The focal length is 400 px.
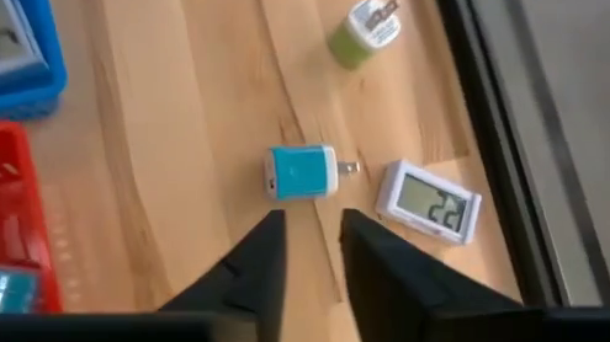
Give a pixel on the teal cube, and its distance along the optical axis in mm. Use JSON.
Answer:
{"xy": [302, 171], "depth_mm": 219}

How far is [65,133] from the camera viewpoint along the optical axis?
0.21 m

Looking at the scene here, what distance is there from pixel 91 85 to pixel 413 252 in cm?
20.4

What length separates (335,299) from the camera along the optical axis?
0.24m

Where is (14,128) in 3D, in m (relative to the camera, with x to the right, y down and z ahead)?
(-0.114, -0.017, 0.151)

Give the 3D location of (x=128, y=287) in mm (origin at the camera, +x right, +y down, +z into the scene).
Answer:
(-93, 61, 208)

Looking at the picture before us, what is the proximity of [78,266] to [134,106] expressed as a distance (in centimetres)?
9.1

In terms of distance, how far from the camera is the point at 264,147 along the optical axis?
24.3 cm

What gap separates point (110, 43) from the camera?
222 mm

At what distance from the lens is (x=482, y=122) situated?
0.943 ft

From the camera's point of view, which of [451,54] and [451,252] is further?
[451,54]

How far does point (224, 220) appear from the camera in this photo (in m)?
0.23

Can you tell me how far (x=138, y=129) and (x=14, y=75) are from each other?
64 mm

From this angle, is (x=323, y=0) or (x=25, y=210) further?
(x=323, y=0)

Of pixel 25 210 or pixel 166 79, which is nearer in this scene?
pixel 25 210

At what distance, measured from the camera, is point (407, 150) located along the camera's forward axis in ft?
0.90

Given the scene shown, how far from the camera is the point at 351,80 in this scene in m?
0.27

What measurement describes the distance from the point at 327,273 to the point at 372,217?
46 millimetres
